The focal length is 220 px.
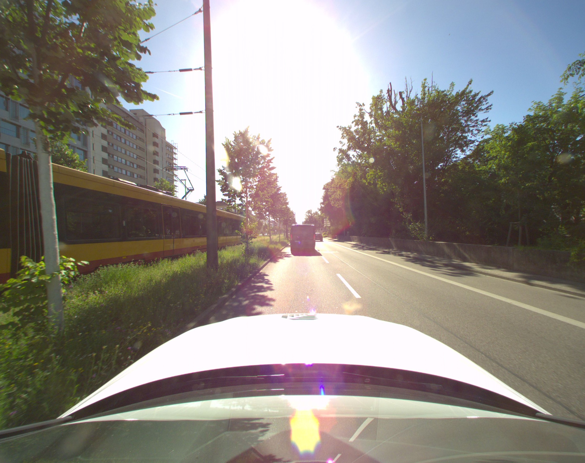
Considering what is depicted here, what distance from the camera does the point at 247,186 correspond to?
12238 mm

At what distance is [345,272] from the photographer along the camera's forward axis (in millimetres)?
8278

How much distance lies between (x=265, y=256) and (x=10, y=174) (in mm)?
8870

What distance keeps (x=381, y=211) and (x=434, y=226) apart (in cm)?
1176

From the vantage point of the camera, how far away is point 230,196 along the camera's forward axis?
12421 mm

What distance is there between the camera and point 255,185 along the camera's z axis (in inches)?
509

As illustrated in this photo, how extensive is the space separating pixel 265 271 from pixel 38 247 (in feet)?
19.9

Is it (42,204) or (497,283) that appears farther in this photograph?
(497,283)

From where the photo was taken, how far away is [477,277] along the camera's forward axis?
7.12 metres

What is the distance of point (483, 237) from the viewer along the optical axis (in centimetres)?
1164

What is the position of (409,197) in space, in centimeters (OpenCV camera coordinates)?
(864, -248, 1675)

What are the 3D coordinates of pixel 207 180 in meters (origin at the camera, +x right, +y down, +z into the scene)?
(-3.19, -1.76, 7.78)

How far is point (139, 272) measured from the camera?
6.10m

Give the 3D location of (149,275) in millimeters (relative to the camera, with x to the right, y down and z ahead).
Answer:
(-4441, 1350, 6597)

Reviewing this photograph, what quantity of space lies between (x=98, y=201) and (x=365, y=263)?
10482mm

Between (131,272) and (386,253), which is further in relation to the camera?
(386,253)

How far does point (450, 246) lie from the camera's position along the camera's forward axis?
35.3ft

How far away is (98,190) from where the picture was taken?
684 centimetres

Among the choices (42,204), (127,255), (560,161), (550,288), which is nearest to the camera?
(42,204)

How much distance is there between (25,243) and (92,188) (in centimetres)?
232

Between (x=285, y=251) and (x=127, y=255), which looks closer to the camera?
(x=127, y=255)

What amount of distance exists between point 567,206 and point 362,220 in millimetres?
20454

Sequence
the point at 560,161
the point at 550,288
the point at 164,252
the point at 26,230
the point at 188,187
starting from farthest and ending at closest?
1. the point at 560,161
2. the point at 188,187
3. the point at 164,252
4. the point at 550,288
5. the point at 26,230
